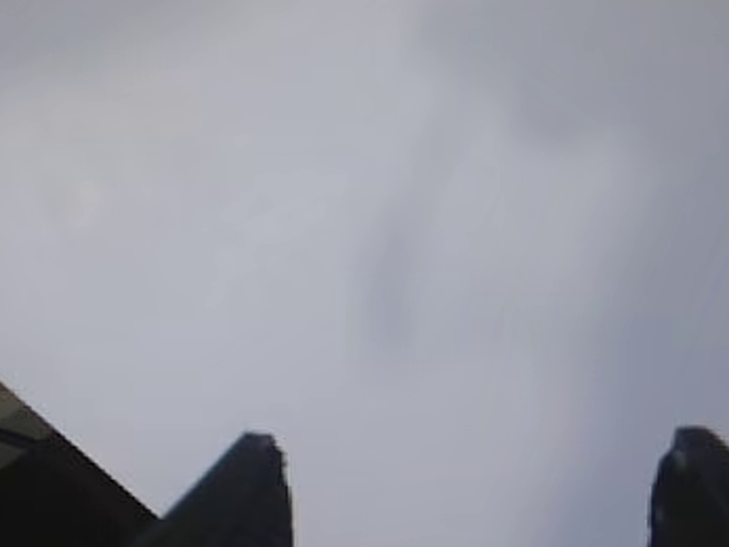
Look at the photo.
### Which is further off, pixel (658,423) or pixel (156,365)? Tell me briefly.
Pixel (156,365) is deeper.

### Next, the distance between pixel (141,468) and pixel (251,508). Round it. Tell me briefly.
Estimated: 0.28 meters.

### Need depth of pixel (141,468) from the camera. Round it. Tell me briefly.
0.37 meters or so.

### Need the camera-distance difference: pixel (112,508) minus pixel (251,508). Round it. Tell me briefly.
0.61 meters, approximately.

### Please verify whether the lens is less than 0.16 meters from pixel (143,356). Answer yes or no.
no

